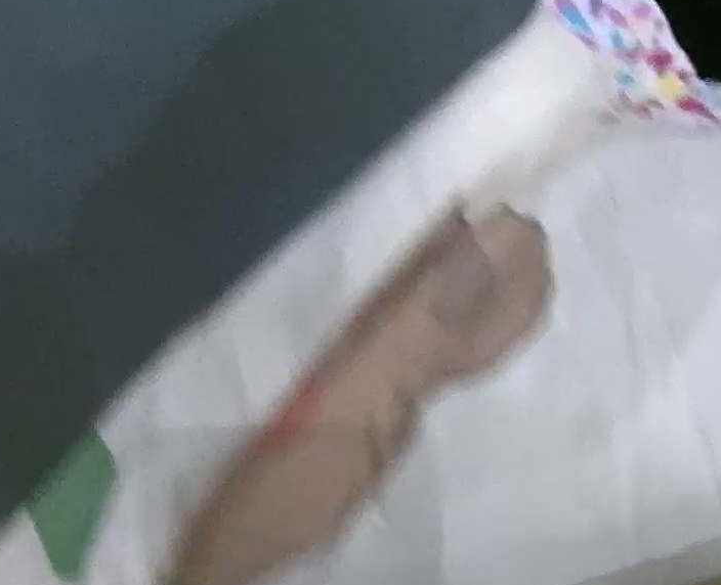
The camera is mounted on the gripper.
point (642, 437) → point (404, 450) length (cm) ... 7.5
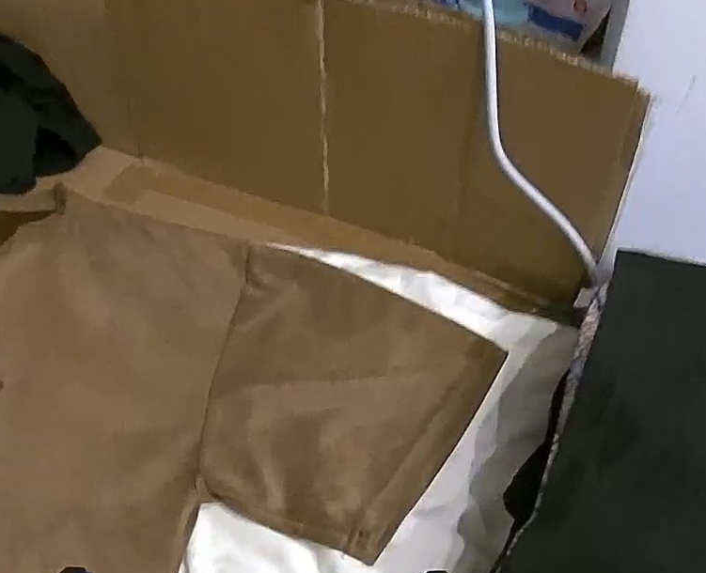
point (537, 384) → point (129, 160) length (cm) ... 46.6
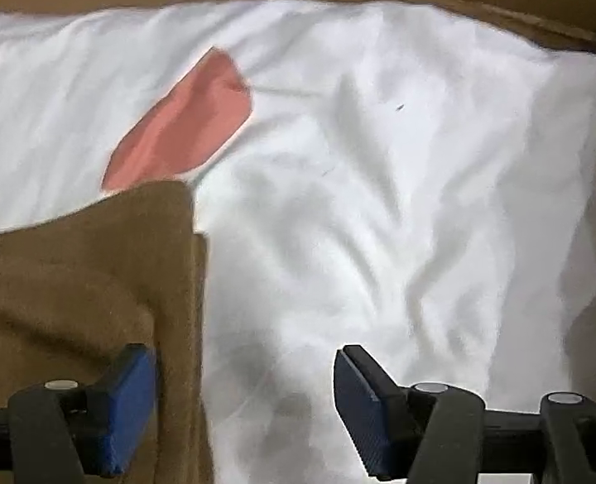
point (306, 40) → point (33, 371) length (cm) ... 18.5
